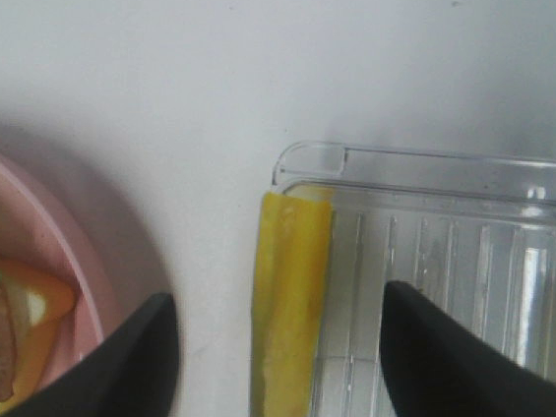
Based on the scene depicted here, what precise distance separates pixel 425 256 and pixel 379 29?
8.9 centimetres

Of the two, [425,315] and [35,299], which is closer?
[425,315]

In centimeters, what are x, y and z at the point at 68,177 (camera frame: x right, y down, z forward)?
(-8.9, -1.3, 20.8)

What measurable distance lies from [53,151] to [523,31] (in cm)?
19.2

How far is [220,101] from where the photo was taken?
0.198 meters

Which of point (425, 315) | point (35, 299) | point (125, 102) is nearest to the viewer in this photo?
point (425, 315)

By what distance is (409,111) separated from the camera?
0.188m

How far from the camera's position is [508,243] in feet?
0.600

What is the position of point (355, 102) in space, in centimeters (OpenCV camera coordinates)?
(3.0, -4.1, 19.1)

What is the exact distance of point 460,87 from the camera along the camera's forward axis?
0.609ft

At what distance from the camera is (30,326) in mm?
182

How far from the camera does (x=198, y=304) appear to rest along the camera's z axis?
0.200 m

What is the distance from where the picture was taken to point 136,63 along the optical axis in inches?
8.02

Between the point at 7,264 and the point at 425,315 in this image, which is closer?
the point at 425,315

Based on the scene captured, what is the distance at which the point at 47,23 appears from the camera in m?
0.209

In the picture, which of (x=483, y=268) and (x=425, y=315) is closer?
(x=425, y=315)

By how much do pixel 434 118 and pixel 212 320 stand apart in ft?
0.385

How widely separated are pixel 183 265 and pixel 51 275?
0.171 ft

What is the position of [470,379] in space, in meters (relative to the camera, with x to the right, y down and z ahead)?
(0.030, 0.026, 0.078)

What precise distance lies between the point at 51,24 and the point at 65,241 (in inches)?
4.02

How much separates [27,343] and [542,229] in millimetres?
192

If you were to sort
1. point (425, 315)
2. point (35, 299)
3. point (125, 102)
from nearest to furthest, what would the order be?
1. point (425, 315)
2. point (35, 299)
3. point (125, 102)

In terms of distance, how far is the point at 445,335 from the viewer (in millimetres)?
92
